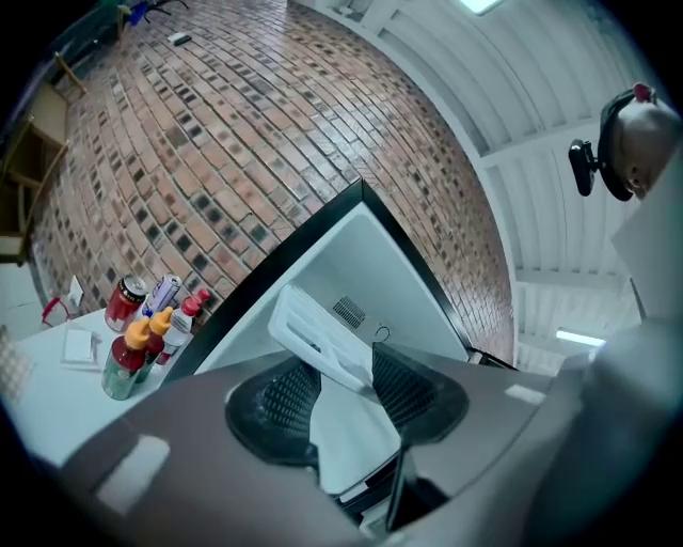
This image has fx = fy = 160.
Find the distance between the point at <423, 286> and the camera.
8.0in.
How far into the scene is the point at <260, 272>, counting from the camera?
5.2in.
Quick one: the point at <284, 173> or the point at <349, 218>, which is farther out from the camera?
The point at <284, 173>.
Which sits closer to the camera, the point at <283, 186> or the point at <474, 188>, in this frame?
The point at <283, 186>.
